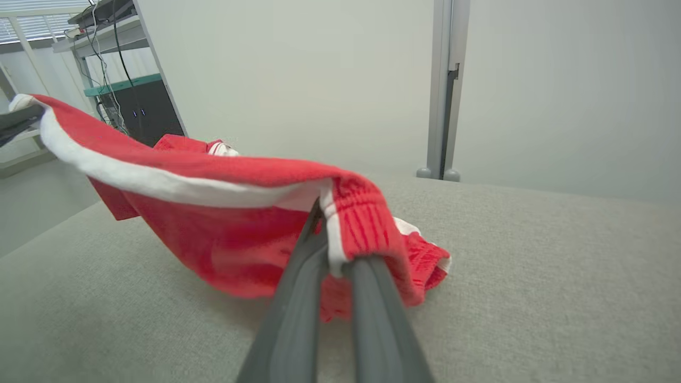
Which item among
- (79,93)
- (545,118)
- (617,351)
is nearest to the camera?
(617,351)

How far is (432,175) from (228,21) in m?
0.745

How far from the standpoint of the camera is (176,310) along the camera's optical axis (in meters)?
0.249

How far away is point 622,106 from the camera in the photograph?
0.467 meters

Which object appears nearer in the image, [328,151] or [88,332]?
[88,332]

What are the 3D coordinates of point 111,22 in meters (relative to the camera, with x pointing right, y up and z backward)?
(-0.975, 0.716, -1.067)

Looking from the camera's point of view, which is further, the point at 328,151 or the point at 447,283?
the point at 328,151

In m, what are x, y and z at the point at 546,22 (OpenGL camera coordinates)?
(0.386, 0.310, -0.465)

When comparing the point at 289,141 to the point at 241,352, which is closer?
the point at 241,352

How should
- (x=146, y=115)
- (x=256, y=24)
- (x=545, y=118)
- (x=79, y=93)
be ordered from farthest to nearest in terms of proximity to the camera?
(x=79, y=93) > (x=146, y=115) > (x=256, y=24) > (x=545, y=118)

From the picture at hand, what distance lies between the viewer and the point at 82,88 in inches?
81.41

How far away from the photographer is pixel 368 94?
2.223ft

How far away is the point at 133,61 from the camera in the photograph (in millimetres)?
1605

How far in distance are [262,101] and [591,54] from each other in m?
0.815

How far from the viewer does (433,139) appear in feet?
2.176

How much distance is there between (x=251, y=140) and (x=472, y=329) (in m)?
0.899

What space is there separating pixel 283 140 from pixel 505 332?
2.622 feet

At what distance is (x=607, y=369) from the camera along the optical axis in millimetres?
162

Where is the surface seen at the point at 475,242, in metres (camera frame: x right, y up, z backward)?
(0.147, -0.057, -0.278)

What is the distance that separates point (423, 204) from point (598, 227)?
0.634 ft

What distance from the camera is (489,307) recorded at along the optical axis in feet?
0.697

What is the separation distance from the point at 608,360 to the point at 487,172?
0.535m

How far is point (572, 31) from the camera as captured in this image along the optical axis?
0.453 meters
